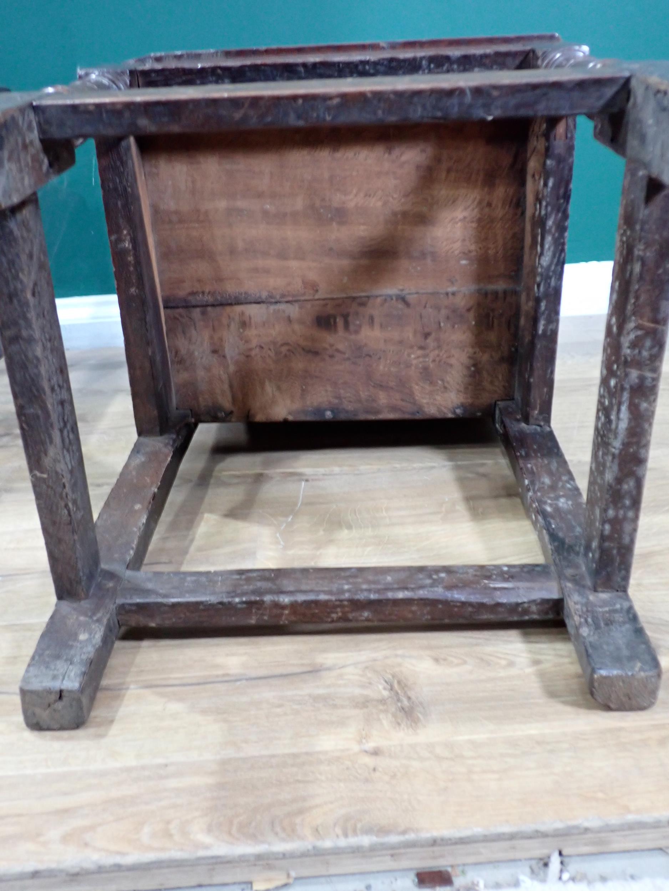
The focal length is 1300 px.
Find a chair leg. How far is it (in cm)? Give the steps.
Location: (561, 544)
Endpoints: (507, 402), (636, 709)
Size in pixels = √((636 - 507)² + (709 - 402)²) = 333 px
Actual size ≈ 21.7 cm
Distance = focal length × actual size / size in pixels = 1300 × 21.7 / 333 = 84.7 cm
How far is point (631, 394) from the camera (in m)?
0.79
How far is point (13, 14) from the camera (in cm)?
122.9
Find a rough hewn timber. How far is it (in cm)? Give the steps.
Location: (333, 102)
Endpoints: (38, 115), (627, 79)
Size in pixels = √((627 - 38)² + (115 - 79)²) = 590 px
Actual size ≈ 33.4 cm
Distance = focal length × actual size / size in pixels = 1300 × 33.4 / 590 = 73.6 cm
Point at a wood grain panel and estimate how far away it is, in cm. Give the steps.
Location: (336, 211)
Endpoints: (154, 219), (521, 200)
Size in pixels = √((521 - 154)² + (219 - 200)²) = 367 px
Actual size ≈ 28.5 cm
Distance = focal length × actual size / size in pixels = 1300 × 28.5 / 367 = 101.0 cm
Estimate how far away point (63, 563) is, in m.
0.85
